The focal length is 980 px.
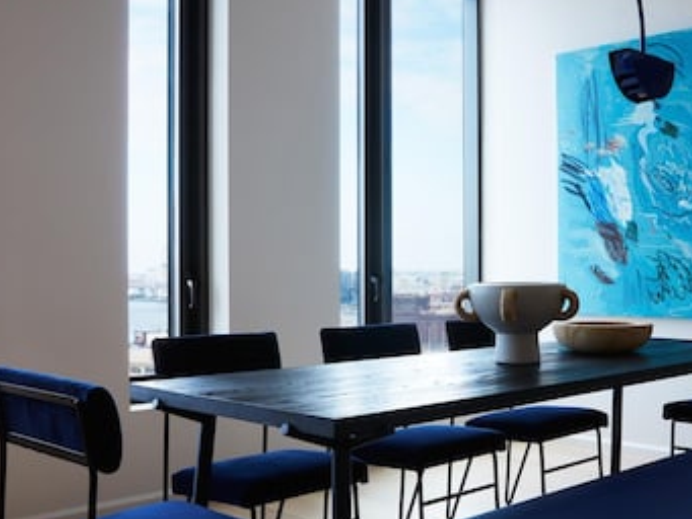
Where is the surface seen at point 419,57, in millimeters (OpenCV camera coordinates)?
(437, -1207, 5806)

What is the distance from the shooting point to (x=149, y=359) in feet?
14.7

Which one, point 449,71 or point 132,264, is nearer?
point 132,264

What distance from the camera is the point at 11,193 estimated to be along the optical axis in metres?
3.84

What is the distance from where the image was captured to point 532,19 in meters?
5.82

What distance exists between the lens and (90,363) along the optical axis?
4.09 m

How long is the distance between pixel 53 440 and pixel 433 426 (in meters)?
1.87

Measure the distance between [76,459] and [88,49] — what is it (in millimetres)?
2478

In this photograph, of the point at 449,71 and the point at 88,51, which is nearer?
the point at 88,51

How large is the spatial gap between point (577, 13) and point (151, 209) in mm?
2752

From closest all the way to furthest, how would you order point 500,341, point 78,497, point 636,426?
point 500,341, point 78,497, point 636,426

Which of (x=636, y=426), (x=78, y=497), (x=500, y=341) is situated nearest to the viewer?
(x=500, y=341)

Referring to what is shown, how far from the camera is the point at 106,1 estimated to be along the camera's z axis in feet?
13.6

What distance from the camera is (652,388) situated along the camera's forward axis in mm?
5249

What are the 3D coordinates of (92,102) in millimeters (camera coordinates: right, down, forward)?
(-1046, -651, 4087)

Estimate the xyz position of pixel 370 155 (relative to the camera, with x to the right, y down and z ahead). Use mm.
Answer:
(137, -583, 5441)

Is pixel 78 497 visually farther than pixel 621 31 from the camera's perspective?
No

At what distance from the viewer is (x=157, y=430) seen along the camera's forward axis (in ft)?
14.2

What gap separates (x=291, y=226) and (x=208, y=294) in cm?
53

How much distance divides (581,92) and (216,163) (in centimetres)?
221

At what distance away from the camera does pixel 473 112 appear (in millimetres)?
6103

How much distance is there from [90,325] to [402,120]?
2374 mm

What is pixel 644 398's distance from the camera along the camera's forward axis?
530 cm
